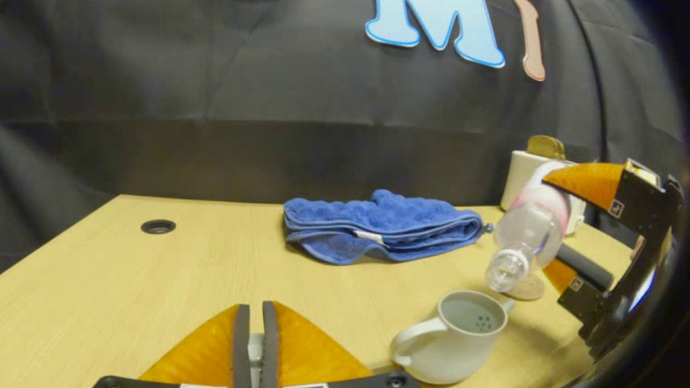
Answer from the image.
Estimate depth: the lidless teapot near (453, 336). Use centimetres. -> 17.3 centimetres
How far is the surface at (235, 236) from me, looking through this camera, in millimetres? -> 415 millimetres
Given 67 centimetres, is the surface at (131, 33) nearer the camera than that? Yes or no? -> yes
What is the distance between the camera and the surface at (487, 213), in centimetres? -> 66.1 centimetres
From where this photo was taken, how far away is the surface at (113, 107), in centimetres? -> 38.3 centimetres
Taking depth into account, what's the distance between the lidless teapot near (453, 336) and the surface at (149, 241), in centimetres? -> 38.8 centimetres
